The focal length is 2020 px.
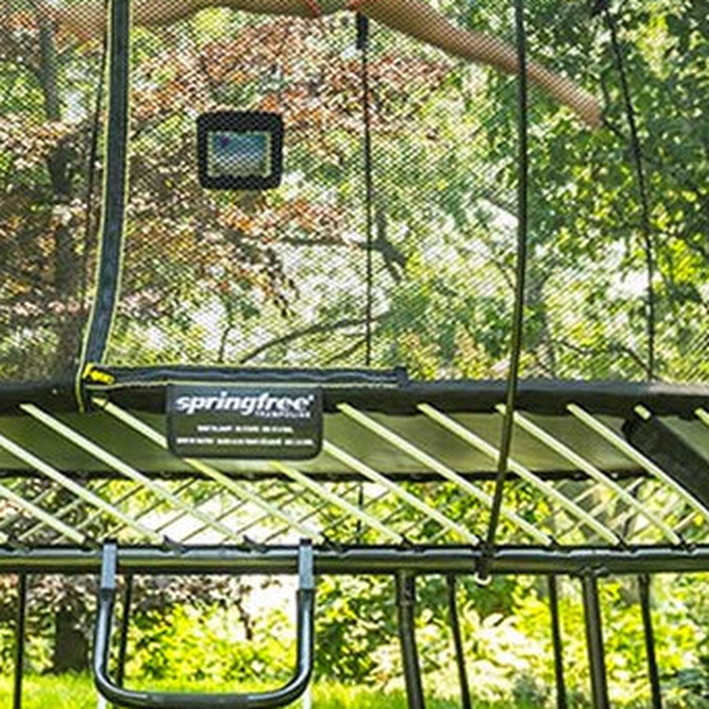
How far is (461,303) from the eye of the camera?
3.80 m

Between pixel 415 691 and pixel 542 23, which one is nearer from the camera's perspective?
pixel 415 691

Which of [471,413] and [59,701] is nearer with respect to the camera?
[471,413]

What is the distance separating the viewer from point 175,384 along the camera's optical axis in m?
3.31

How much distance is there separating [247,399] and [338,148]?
0.88 meters

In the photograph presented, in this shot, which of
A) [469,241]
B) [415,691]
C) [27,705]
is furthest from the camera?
[27,705]

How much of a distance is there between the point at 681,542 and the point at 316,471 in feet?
2.09

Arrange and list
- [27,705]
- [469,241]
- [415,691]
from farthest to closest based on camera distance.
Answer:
[27,705] > [469,241] > [415,691]

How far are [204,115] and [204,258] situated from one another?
33cm

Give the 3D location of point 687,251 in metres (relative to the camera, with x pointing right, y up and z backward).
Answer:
(0.66, 0.21, -4.07)

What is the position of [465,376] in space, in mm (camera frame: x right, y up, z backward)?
(195, -37, -3623)

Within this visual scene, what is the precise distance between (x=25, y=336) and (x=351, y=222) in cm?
71

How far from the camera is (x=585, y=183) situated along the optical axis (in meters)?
4.08

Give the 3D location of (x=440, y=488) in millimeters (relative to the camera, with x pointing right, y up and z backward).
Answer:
(222, -346, -5359)

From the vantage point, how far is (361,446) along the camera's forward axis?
11.5 feet

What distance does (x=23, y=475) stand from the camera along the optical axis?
3.72 m

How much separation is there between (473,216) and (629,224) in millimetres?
309

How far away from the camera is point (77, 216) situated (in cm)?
378

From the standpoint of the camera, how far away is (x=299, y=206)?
12.8 ft

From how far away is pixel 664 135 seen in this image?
4.18 metres

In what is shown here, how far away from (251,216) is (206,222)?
13 cm

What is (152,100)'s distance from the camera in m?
3.88

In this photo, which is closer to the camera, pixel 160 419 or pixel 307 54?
pixel 160 419
